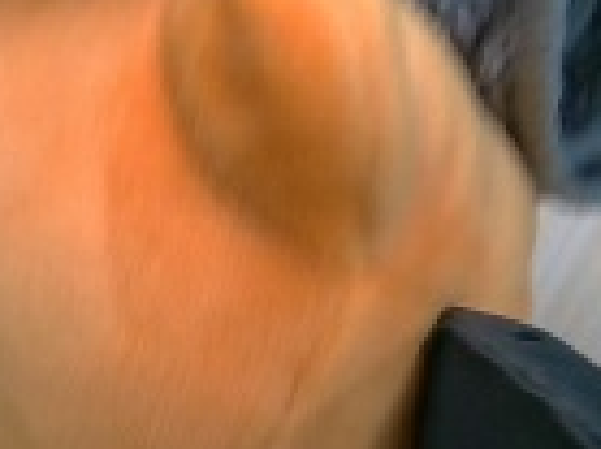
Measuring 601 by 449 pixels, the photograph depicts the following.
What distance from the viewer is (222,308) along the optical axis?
10.1 centimetres

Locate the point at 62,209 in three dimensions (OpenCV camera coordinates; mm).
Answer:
(-26, -2, 101)

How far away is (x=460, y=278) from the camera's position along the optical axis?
3.92 inches

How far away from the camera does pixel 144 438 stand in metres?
0.100

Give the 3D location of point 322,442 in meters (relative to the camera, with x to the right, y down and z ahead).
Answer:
(0.002, 0.022, 0.094)

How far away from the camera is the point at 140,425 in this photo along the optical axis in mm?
100

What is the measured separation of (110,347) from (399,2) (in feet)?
0.156

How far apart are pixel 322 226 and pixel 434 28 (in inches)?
1.26

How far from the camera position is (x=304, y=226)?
101 millimetres

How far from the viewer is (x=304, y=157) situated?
9.7cm

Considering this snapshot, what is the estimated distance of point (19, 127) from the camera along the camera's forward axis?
105 mm

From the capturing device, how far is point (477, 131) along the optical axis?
0.118 meters

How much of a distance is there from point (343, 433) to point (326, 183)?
0.025m

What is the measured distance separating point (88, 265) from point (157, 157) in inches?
0.54

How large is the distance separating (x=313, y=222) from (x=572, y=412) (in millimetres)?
33

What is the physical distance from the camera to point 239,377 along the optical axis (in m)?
0.101

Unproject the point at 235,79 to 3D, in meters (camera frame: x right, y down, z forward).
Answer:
(-0.007, -0.014, 0.096)

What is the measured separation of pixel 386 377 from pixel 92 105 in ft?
0.140
